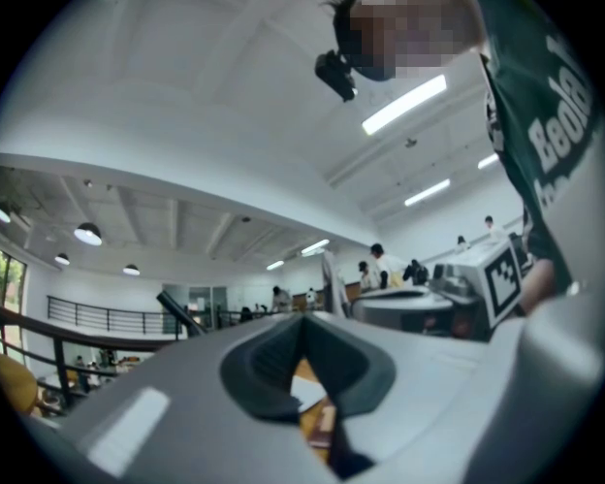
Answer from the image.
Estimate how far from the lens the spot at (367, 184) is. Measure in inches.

Around 131.4 inches.

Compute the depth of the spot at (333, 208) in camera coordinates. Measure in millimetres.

Around 2704 millimetres.

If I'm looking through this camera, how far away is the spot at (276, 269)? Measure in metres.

Around 7.373 metres.

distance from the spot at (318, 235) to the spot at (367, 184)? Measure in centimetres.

Around 216.2 centimetres.

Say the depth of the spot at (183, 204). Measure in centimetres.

Around 295.9 centimetres.

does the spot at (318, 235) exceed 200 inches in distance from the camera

No.

